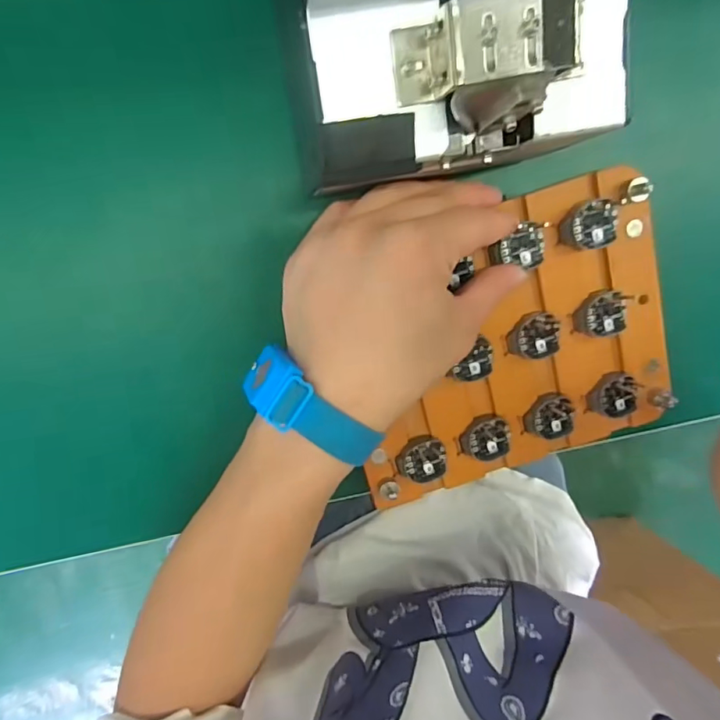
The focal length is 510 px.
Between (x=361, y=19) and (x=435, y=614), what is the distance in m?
0.278

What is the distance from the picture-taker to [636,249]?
0.303 metres

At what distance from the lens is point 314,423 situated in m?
0.224

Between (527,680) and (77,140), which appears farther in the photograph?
(77,140)

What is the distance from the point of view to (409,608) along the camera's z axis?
0.950ft

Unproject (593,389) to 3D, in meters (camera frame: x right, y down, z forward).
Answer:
(0.136, 0.019, 0.313)

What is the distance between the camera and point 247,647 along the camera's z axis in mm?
280

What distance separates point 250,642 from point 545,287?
0.858 ft

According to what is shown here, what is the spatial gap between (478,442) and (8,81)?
0.596 m

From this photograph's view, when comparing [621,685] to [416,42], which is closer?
[416,42]

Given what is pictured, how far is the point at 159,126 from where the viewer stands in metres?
0.691

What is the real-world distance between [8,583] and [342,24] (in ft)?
3.934

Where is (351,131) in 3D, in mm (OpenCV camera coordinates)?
(-4, -85, 200)

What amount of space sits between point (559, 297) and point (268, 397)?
0.579 feet

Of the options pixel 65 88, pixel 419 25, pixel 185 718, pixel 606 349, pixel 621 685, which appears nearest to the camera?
pixel 419 25

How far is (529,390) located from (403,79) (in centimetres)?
18.3

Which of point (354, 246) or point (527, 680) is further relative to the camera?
point (527, 680)

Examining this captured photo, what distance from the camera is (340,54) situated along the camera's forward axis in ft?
0.642

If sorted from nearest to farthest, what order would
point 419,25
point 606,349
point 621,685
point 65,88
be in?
point 419,25
point 621,685
point 606,349
point 65,88

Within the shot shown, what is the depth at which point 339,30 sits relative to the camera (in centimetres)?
19.4

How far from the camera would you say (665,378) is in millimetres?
318

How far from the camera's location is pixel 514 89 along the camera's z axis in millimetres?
204

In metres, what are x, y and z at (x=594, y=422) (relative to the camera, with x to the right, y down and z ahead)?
(0.141, 0.040, 0.321)
